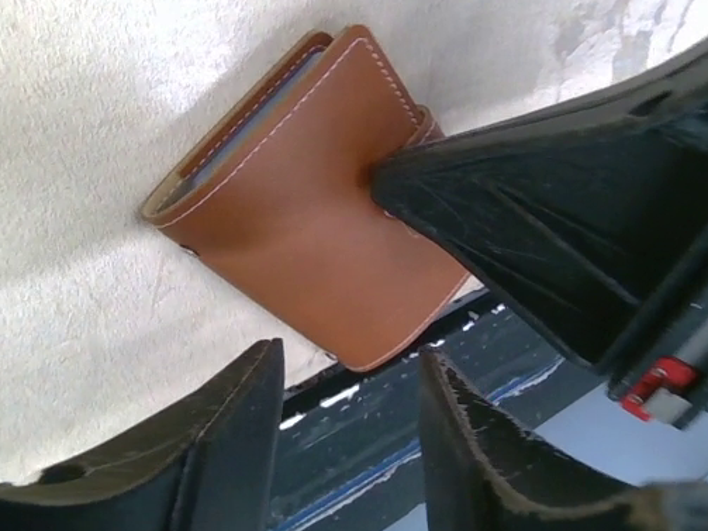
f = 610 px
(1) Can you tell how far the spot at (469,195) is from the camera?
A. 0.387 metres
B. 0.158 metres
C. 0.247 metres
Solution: B
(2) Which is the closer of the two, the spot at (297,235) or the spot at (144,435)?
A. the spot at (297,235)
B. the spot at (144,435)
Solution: B
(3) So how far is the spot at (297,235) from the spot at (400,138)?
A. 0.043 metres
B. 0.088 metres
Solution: A
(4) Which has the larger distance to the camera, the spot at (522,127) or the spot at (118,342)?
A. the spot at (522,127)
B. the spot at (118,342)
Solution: B
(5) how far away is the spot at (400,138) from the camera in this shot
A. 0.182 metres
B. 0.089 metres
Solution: A
